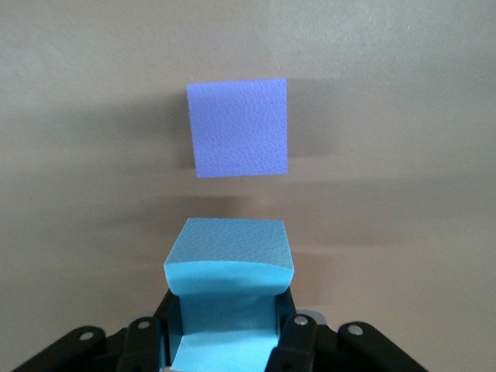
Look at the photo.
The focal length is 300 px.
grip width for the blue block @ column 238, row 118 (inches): 2.3
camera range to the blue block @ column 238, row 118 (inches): 7.0
